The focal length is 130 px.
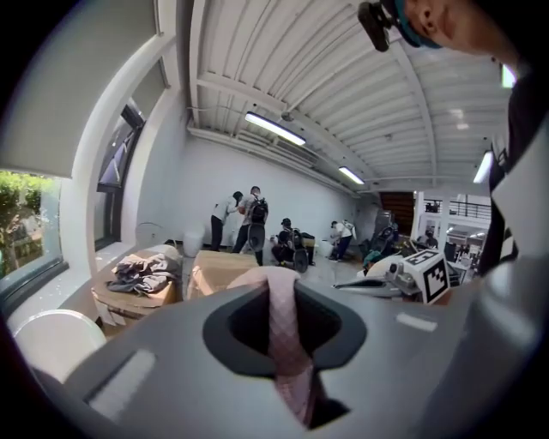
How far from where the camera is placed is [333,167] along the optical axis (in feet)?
11.142

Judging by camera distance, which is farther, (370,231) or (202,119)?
(370,231)

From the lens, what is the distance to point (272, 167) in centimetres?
332.7

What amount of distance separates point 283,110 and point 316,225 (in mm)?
3366

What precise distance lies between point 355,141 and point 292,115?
148.4 cm

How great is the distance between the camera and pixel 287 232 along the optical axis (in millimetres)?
2493

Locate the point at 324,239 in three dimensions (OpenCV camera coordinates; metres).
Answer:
(1.661, 0.757, 4.313)

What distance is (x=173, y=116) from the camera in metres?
1.262

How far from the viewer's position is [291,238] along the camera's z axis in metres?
2.351

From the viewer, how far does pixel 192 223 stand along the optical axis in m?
2.535

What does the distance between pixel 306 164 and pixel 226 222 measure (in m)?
2.521

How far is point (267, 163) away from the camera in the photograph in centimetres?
324.2

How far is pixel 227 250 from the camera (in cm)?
274.2

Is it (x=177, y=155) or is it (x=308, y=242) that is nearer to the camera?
(x=177, y=155)

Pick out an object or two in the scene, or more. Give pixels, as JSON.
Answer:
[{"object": "cloth", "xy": [283, 343]}]

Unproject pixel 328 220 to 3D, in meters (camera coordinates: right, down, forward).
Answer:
(1.796, 0.099, 4.359)

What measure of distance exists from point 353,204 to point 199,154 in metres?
5.844
